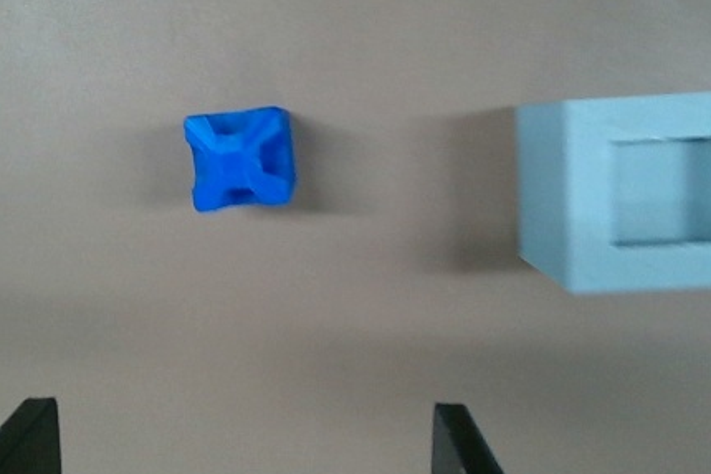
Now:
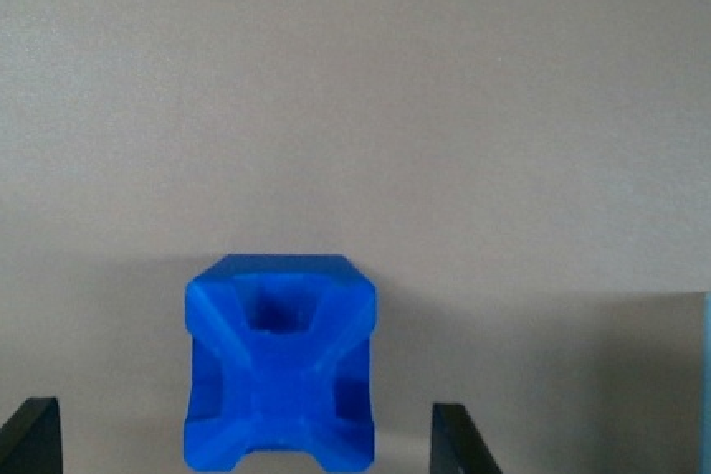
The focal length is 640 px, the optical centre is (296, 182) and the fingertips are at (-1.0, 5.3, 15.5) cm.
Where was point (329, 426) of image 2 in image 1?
[260, 177]
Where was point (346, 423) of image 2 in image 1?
[269, 176]
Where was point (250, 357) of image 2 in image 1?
[216, 147]
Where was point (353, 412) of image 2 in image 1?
[272, 170]
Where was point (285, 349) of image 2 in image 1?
[233, 141]
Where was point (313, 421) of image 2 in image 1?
[252, 175]
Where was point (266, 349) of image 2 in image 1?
[224, 142]
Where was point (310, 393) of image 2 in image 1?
[249, 162]
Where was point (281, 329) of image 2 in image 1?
[231, 133]
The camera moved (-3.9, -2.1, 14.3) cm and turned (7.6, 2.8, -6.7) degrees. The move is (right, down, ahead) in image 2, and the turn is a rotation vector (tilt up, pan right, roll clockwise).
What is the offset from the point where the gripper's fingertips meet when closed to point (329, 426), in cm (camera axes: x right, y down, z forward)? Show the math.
In image 1: (260, 177)
Lens distortion: small
With the camera's turn undone = (260, 177) rotated by (-7.6, -2.8, 6.7) degrees = (224, 256)
Disparity in y = 256 − 426 = -170 px
Pixels from centre = 256 − 182 = 74 px
Depth = (focal length × move down − pixels from centre × move ahead) ÷ disparity = (640 × (-2.1) − 74 × 14.3) ÷ (-170) = (-1344 − 1058.2) ÷ (-170) = -2402.2 ÷ (-170) = 14.1 cm
Right of the camera = (x − centre x) × depth ÷ focal length = (329 − 296) × 14.1 ÷ 640 = 0.7 cm
Down from the camera = (y − centre y) × depth ÷ focal length = (426 − 182) × 14.1 ÷ 640 = 5.4 cm
From the fingertips = (right, down, depth) − fingertips = (0.7, 5.4, 14.1) − (-1.0, 5.3, 15.5) = (1.7, 0.1, -1.4) cm
Would the fingertips close on that exact spot? yes
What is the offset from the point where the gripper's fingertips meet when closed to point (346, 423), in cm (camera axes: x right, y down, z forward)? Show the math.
In image 1: (269, 176)
Lens distortion: small
With the camera's turn undone = (269, 176) rotated by (-7.6, -2.8, 6.7) degrees = (233, 256)
Disparity in y = 256 − 423 = -167 px
Pixels from centre = 256 − 182 = 74 px
Depth = (focal length × move down − pixels from centre × move ahead) ÷ disparity = (640 × (-2.1) − 74 × 14.3) ÷ (-167) = (-1344 − 1058.2) ÷ (-167) = -2402.2 ÷ (-167) = 14.4 cm
Right of the camera = (x − centre x) × depth ÷ focal length = (346 − 296) × 14.4 ÷ 640 = 1.1 cm
Down from the camera = (y − centre y) × depth ÷ focal length = (423 − 182) × 14.4 ÷ 640 = 5.4 cm
From the fingertips = (right, down, depth) − fingertips = (1.1, 5.4, 14.4) − (-1.0, 5.3, 15.5) = (2.1, 0.1, -1.1) cm
Would the fingertips close on that exact spot? maybe
